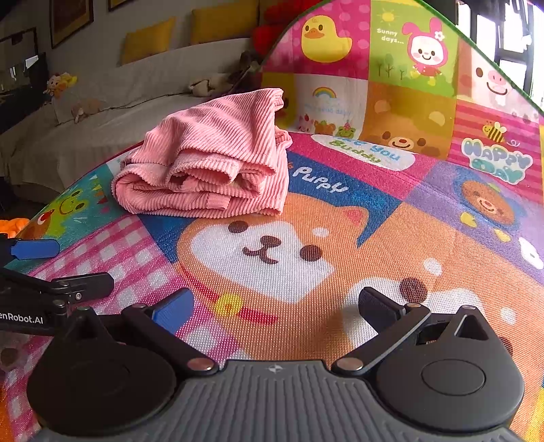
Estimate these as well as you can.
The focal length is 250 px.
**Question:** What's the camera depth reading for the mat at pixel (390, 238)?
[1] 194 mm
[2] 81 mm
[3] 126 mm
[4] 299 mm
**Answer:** [1]

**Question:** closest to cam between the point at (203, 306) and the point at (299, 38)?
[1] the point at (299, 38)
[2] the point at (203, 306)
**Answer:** [2]

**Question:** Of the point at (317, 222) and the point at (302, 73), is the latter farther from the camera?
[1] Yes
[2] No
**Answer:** [1]

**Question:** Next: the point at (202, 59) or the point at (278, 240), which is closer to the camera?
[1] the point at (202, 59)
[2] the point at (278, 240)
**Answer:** [2]

